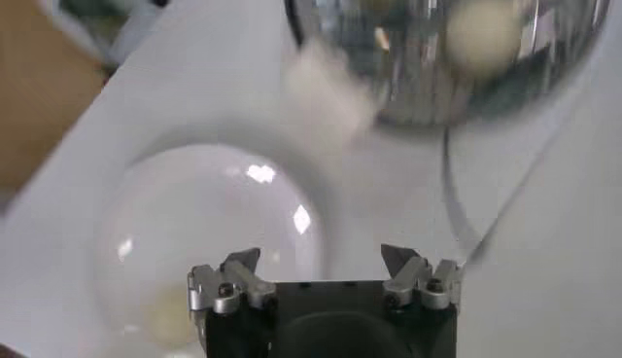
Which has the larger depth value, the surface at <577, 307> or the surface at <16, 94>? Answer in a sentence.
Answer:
The farther one is the surface at <16, 94>.
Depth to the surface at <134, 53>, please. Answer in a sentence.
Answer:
The camera is 43.4 cm from the surface at <134, 53>.
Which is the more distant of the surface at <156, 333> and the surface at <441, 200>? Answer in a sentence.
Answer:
The surface at <441, 200> lies farther out.
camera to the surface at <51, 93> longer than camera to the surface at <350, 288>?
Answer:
yes
